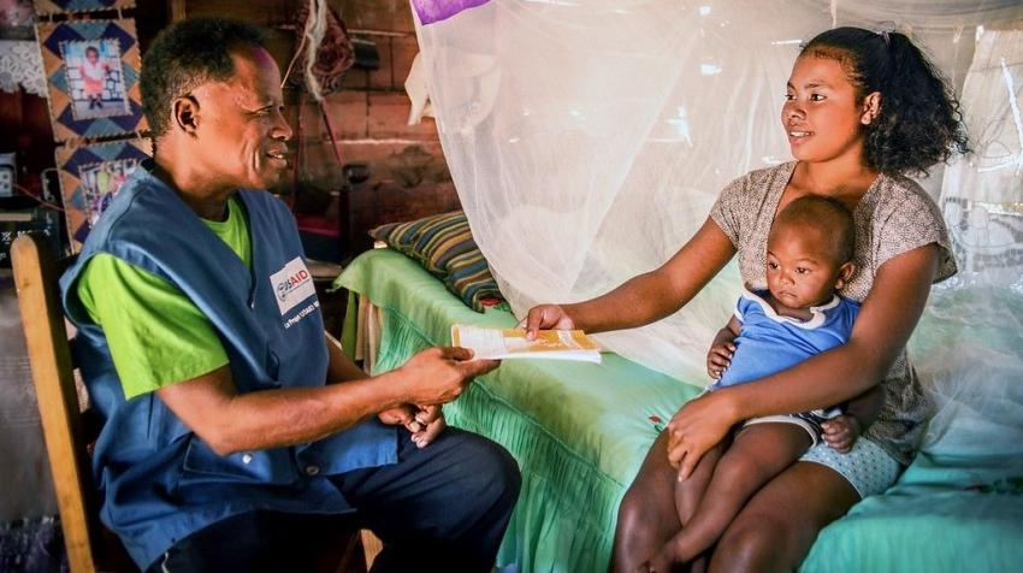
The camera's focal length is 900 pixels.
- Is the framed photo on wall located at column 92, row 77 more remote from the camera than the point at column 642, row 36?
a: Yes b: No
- a
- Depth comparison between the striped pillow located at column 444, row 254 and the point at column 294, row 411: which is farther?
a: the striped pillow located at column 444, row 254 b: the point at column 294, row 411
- a
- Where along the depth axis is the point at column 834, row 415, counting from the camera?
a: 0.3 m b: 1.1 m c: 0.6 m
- b
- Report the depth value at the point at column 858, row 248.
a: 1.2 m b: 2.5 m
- a
